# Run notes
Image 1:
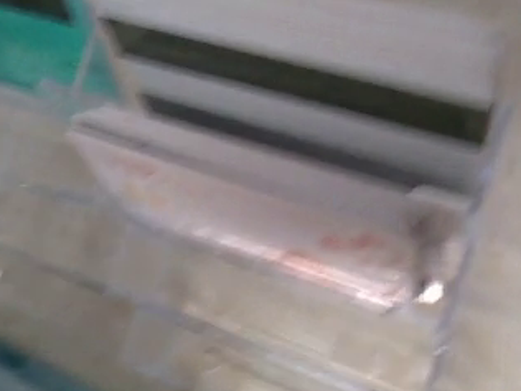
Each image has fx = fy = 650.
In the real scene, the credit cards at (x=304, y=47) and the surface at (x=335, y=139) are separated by 24 mm, point to point.
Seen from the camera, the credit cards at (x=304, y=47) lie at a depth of 123 mm.
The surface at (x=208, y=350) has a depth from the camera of 241 mm.
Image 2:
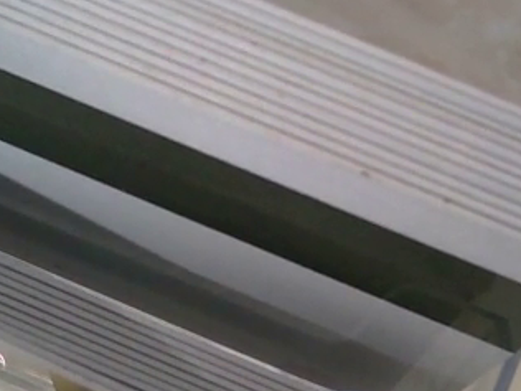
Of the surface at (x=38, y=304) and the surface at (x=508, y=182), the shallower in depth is the surface at (x=508, y=182).
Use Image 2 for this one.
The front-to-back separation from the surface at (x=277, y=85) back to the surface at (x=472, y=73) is 111 mm.
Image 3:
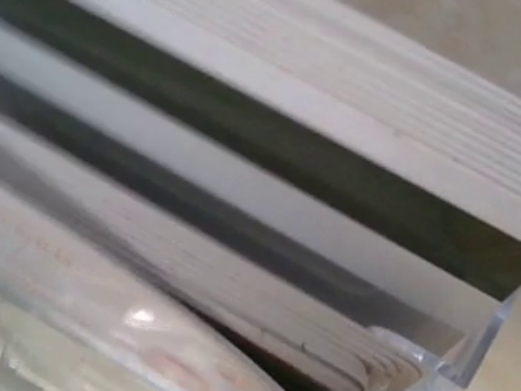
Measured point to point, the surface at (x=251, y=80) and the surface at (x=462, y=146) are 24 mm apart.
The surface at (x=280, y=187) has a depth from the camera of 86 mm.
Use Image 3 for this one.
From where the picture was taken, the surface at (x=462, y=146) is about 68 mm away.
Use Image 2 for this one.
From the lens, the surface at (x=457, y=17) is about 176 mm away.
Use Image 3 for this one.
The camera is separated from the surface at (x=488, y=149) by 68 mm.
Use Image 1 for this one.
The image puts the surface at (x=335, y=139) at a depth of 139 mm.
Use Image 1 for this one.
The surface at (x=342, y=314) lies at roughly 226 mm from the camera.
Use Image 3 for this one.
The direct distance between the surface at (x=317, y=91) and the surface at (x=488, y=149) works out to 20 mm.
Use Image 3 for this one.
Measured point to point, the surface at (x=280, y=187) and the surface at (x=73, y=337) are 118 mm apart.
